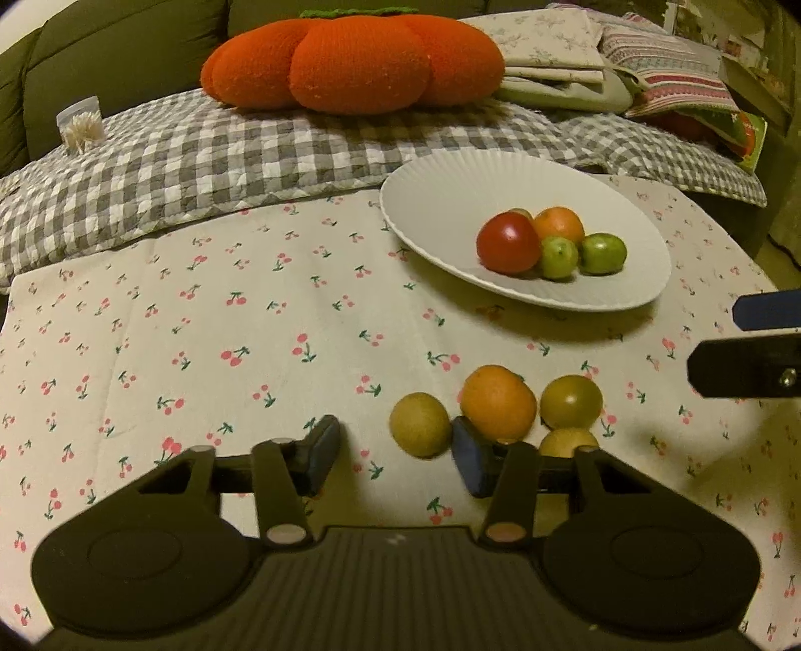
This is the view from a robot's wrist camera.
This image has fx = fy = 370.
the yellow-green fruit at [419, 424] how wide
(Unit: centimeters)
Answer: 2.5 cm
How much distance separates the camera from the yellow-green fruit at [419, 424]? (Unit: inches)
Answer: 5.8 in
